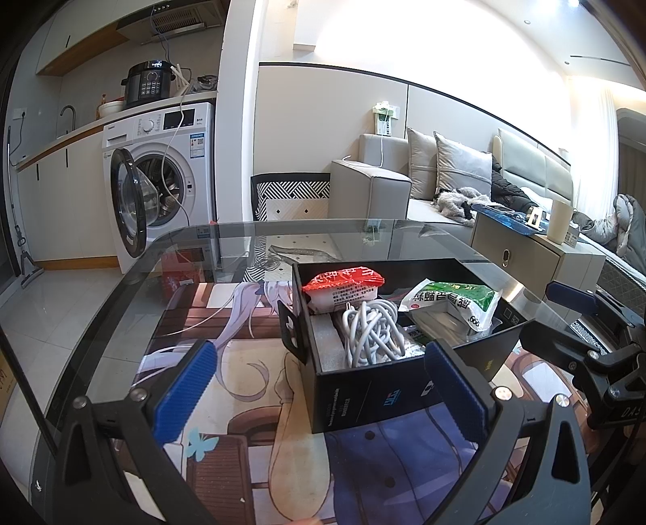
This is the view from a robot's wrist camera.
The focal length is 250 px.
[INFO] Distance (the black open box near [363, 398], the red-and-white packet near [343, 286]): 80 millimetres
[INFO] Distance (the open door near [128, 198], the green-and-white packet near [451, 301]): 1304 millimetres
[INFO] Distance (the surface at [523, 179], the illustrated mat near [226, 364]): 2564 millimetres
